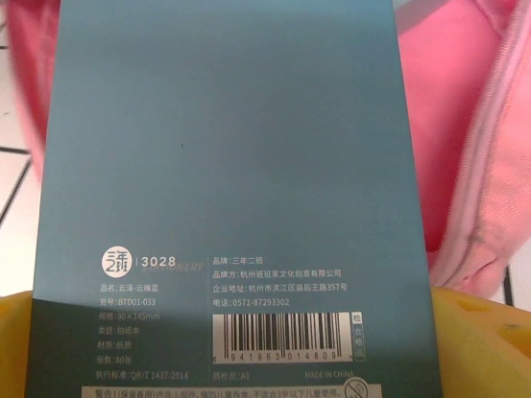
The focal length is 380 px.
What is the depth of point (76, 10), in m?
0.097
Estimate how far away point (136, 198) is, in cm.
8.6
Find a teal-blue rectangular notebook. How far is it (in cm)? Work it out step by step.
Position in the image: (234, 129)
Edge pixels: (45, 167), (414, 167)
Span in the image = 414 − 45 = 369 px
Actual span ≈ 8.7 cm
Depth = focal length × actual span ÷ span in the image = 380 × 8.7 ÷ 369 = 9.0 cm
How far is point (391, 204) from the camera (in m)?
0.087
